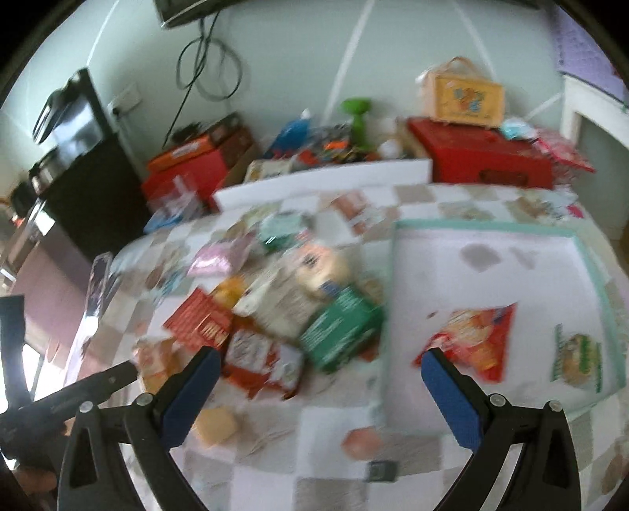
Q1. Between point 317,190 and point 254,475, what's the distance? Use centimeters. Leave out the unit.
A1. 42

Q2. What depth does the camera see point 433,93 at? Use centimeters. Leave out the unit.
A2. 39

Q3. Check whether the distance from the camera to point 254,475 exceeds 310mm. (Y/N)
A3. N

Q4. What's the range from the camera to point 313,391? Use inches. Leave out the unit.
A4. 8

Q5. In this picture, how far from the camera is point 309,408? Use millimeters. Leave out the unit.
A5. 193

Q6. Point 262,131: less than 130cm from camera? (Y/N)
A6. Y

